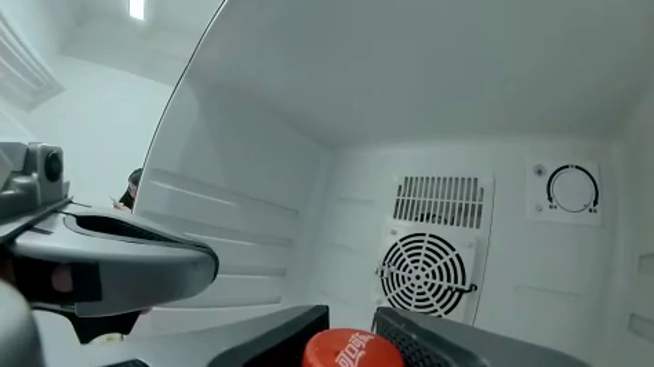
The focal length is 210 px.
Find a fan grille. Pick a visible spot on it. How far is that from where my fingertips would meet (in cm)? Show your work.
Where the fingertips would meet: at (341, 301), depth: about 10.7 cm
Fan grille: at (422, 272), depth: about 18.0 cm
Forward = object depth - fingertip depth = 18.0 - 10.7 = 7.3 cm
Right of the fingertips: about 7.0 cm
Down from the fingertips: about 1.0 cm
Straight-line distance = sqrt(forward^2 + right^2 + down^2) = sqrt(7.3^2 + 7.0^2 + 1.0^2) = 10.2 cm
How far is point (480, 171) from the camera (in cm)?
17.7
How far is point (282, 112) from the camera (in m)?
0.21
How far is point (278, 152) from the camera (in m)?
0.24
